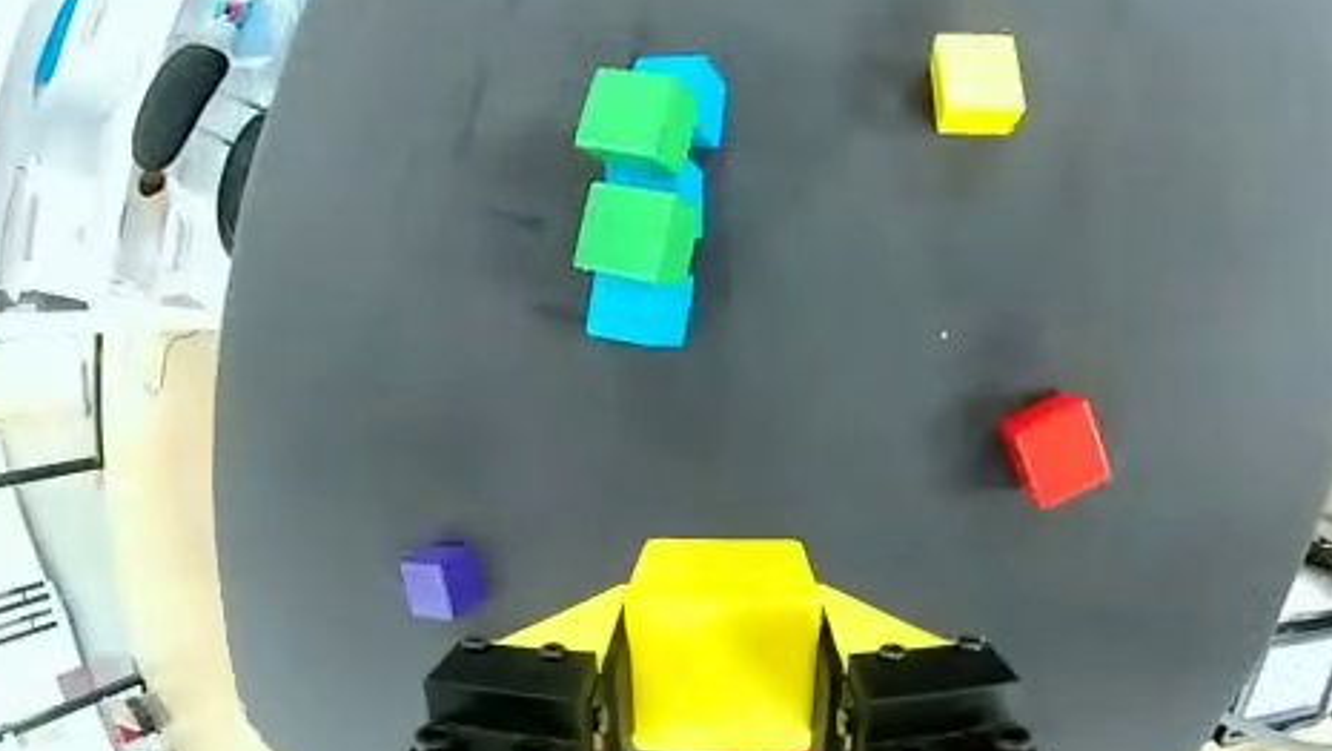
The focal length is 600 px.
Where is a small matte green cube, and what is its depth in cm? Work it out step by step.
Position in the image: (640, 230)
Endpoints: (629, 275), (645, 191)
Apparent size = sqrt((645 - 629)**2 + (275 - 191)**2) = 86 px
Real size ~ 2.8 cm
Distance from the camera = focal length * real size / apparent size = 600 * 2.8 / 86 = 19.5 cm
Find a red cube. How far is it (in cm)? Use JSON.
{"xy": [1052, 437], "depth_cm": 18.3}
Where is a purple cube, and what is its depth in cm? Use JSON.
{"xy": [442, 574], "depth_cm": 25.4}
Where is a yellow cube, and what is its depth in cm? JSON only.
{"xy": [975, 78], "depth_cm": 18.2}
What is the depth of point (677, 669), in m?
0.10
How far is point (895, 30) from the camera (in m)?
0.22
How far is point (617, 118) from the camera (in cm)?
18.9
